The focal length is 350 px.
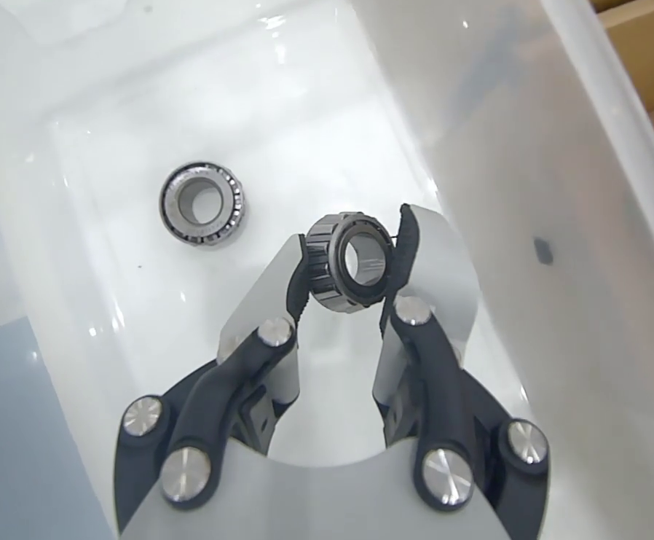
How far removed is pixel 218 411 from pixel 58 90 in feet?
0.599

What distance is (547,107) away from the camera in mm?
82

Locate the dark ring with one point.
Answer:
(345, 274)

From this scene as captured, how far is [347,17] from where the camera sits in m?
0.161

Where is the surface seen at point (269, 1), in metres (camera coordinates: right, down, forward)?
(-0.029, -0.131, 0.155)

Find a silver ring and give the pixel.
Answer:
(201, 207)

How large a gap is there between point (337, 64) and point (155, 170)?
10.5 cm

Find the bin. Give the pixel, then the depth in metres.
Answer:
[607,230], 0.082 metres

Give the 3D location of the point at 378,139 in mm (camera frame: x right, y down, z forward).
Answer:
(24, -63, 164)

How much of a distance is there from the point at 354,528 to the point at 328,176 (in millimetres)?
139

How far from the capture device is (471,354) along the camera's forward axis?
0.166 m

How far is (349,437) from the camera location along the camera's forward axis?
0.554 ft

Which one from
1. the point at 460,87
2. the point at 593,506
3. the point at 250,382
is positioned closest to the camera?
the point at 250,382

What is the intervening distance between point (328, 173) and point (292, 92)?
4.5 cm

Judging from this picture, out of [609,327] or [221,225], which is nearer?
[609,327]

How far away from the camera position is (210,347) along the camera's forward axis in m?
0.170

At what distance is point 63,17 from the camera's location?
0.122 metres

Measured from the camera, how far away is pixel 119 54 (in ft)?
0.501

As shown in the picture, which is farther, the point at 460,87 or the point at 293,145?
the point at 293,145

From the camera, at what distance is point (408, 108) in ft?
0.516
